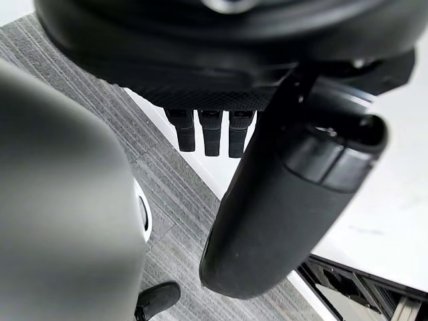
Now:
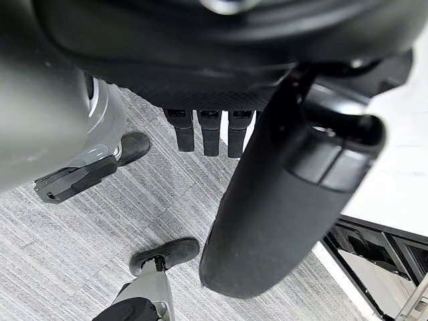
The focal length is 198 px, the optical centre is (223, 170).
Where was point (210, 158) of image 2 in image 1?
[190, 196]
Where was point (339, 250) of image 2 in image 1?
[316, 284]
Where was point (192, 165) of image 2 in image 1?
[172, 206]
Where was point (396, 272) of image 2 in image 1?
[368, 306]
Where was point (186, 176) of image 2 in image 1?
[166, 217]
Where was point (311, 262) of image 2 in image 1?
[291, 294]
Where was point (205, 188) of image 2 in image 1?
[186, 229]
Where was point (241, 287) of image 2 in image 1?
on the gripper
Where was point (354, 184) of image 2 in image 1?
on the gripper
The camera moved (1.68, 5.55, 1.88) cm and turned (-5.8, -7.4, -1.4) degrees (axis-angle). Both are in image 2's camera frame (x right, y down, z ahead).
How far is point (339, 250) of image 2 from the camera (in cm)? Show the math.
Same point in image 1: (316, 284)
Lens distortion: small
With the camera's turn undone = (316, 284) rotated by (5.8, 7.4, 1.4) degrees = (341, 268)
Shift in y = 268 - 250 = 18 px
Pixels from centre = 268 - 170 = 98 px
Depth = (focal length * move down - pixels from centre * move ahead) / shift = (198 * 5.55 - 98 * 1.88) / 18 = (1098.9 - 184.24) / 18 = 914.66 / 18 = 50.8 cm
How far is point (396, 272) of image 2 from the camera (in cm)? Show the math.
Same point in image 1: (368, 306)
Lens distortion: small
With the camera's turn undone = (368, 306) rotated by (5.8, 7.4, 1.4) degrees = (396, 295)
Shift in y = 295 - 272 = 23 px
Pixels from centre = 295 - 170 = 125 px
Depth = (focal length * move down - pixels from centre * move ahead) / shift = (198 * 5.55 - 125 * 1.88) / 23 = (1098.9 - 235) / 23 = 863.9 / 23 = 37.6 cm
